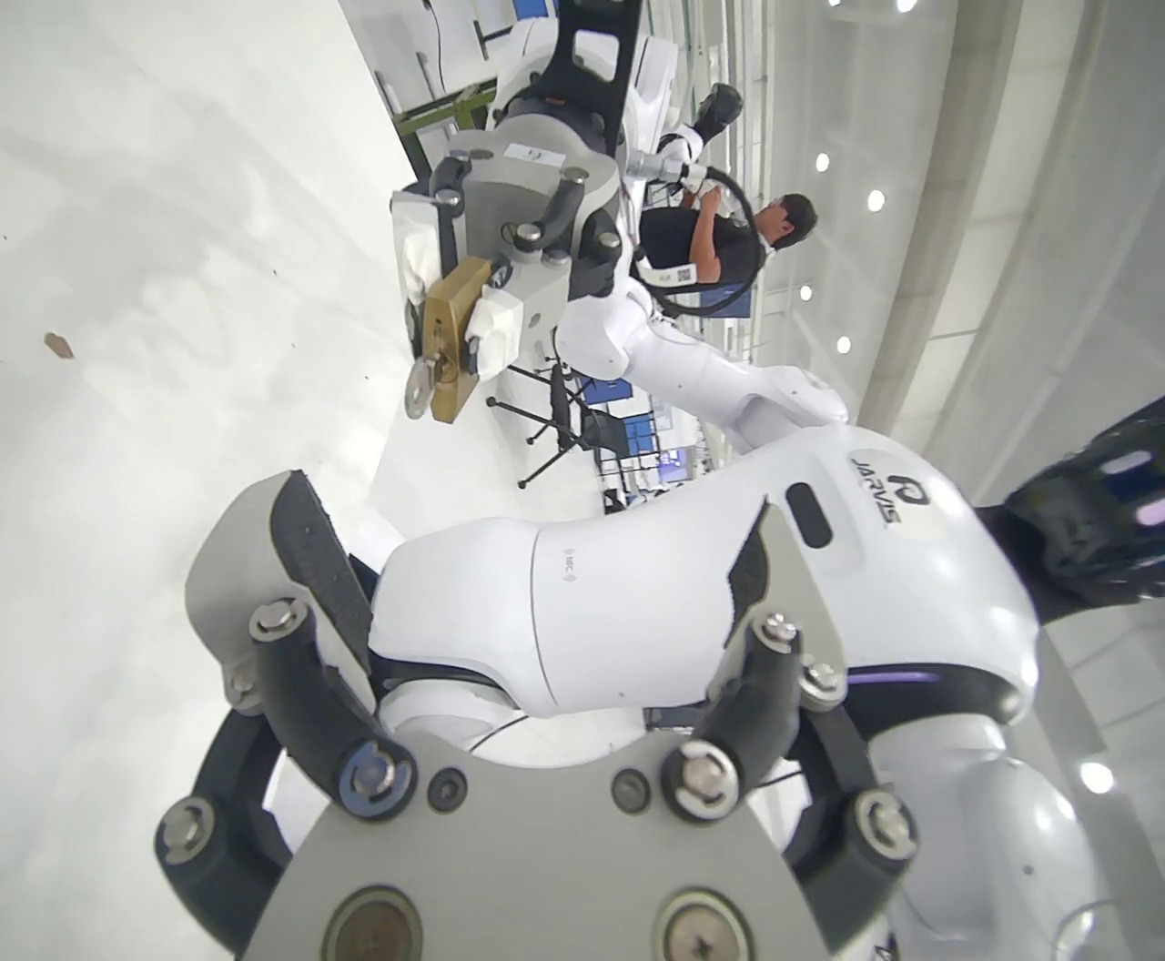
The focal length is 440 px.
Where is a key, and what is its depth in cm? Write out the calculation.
Location: (420, 389)
Edge pixels: (412, 419), (427, 358)
Apparent span = sqrt((427 - 412)^2 + (419 - 358)^2) = 63 px
True span ≈ 1.8 cm
Depth = focal length * true span / apparent span = 440 * 1.8 / 63 = 12.6 cm
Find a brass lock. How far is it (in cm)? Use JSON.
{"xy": [452, 333], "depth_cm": 12.3}
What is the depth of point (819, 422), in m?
0.517
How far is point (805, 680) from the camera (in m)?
0.078
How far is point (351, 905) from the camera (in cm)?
4.8
